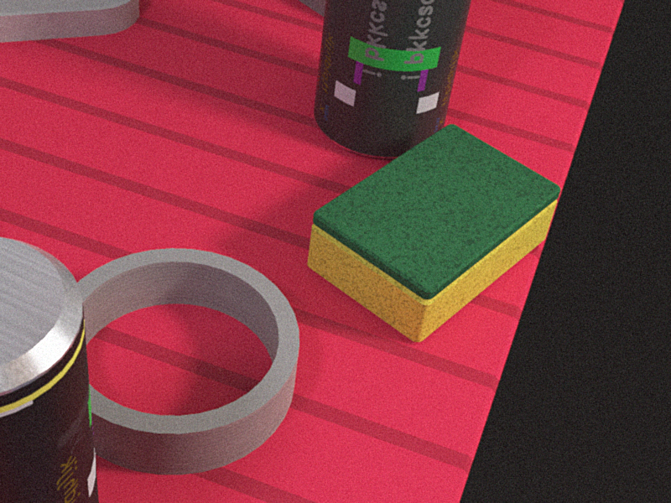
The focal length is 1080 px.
<question>Ranking pixel (x=354, y=169) and the sponge at (x=431, y=230) by distance from the camera, which comes out farther?
A: pixel (x=354, y=169)
B: the sponge at (x=431, y=230)</question>
<answer>A</answer>
<question>In this image, which is closer: pixel (x=51, y=416) or pixel (x=399, y=96)?
A: pixel (x=51, y=416)
B: pixel (x=399, y=96)</question>
<answer>A</answer>
<question>Does pixel (x=28, y=298) lie farther from the camera than pixel (x=190, y=246)?
A: No
B: Yes</question>
<answer>A</answer>
